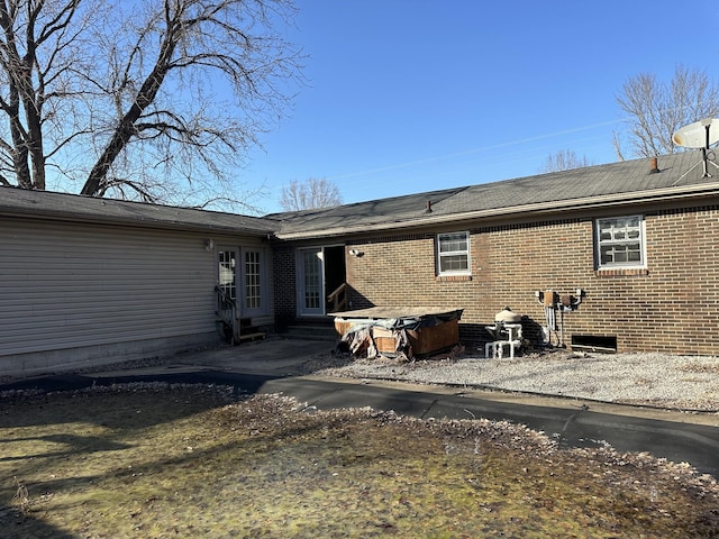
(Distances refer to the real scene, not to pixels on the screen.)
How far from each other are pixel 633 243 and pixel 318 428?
6.64 meters

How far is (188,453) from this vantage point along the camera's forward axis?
15.0 feet

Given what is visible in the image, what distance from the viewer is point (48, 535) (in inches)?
123

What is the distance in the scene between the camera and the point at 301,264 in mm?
13492

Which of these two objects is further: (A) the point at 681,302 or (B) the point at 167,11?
(B) the point at 167,11

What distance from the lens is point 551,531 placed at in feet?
9.45

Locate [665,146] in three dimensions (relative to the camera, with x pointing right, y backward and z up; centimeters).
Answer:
(1620, -2559, 651)

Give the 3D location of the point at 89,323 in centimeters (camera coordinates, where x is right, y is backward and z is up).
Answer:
(-540, -966, -109)

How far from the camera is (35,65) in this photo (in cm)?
1997

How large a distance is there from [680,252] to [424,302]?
4.96 metres

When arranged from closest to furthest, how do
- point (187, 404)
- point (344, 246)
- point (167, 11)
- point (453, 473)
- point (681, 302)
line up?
point (453, 473), point (187, 404), point (681, 302), point (344, 246), point (167, 11)

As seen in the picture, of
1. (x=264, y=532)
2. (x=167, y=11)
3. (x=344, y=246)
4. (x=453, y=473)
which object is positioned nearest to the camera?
(x=264, y=532)

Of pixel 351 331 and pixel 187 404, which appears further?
pixel 351 331

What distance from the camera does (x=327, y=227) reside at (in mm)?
12539

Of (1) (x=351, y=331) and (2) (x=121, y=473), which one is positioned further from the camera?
(1) (x=351, y=331)

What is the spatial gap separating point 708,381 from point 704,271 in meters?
2.46

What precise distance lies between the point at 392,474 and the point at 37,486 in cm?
288

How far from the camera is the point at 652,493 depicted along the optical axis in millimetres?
3352

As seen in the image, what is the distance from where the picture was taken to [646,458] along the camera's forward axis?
3.98 metres

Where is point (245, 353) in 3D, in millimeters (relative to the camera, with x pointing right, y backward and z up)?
(-2530, -10734, -1857)

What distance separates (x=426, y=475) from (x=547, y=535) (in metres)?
1.14

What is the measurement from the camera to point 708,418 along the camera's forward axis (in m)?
4.80

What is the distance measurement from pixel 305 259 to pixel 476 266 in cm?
518
